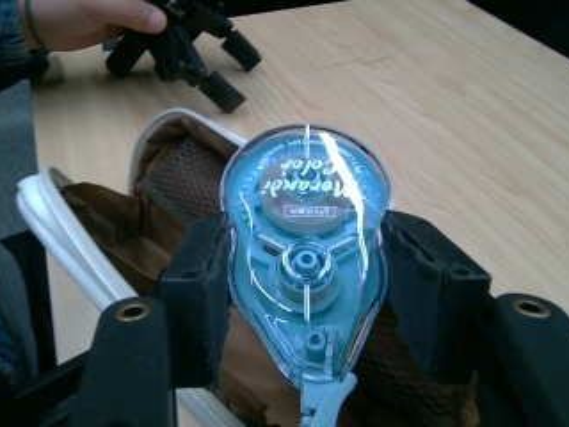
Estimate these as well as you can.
Pixel column 434, row 169 and the dispenser at pixel column 306, row 258 sit about 27.7cm from each other.
The direct distance between pixel column 288, row 262 and pixel column 436, row 273 works out to 3.5cm.
The 3D distance between pixel column 274, row 331 and pixel column 310, row 255 comes to 2.0cm.
